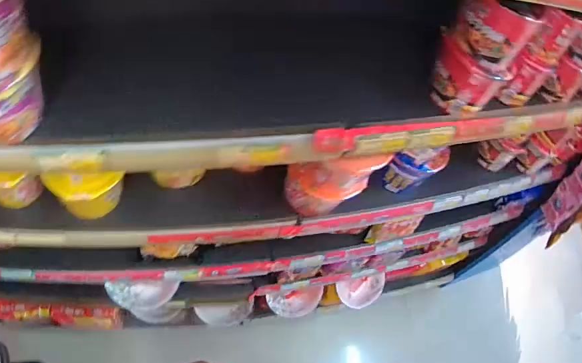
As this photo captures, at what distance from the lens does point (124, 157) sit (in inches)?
18.03

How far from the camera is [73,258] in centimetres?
84.2

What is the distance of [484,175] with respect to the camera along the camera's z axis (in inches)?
37.65

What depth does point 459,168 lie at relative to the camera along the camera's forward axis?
0.96 meters

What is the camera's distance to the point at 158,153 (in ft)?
1.53

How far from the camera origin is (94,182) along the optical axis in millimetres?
615

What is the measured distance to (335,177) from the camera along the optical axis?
26.18 inches

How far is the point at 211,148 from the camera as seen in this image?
19.18 inches
